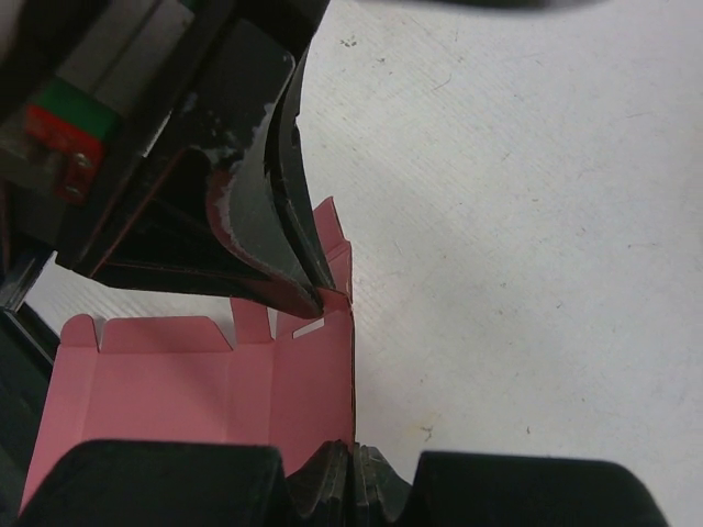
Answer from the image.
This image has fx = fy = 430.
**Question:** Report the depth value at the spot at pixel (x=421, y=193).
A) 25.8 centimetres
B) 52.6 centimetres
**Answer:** A

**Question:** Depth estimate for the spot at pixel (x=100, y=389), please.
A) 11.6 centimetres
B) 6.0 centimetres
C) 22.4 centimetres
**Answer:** C

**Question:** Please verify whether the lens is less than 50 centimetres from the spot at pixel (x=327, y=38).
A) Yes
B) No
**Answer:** A

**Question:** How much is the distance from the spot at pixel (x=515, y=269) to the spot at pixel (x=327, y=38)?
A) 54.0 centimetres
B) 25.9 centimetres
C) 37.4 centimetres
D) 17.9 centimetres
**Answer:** D

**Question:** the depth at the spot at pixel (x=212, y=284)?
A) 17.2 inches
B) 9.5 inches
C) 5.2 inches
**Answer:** C

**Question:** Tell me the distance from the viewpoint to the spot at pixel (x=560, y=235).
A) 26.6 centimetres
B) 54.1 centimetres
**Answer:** A

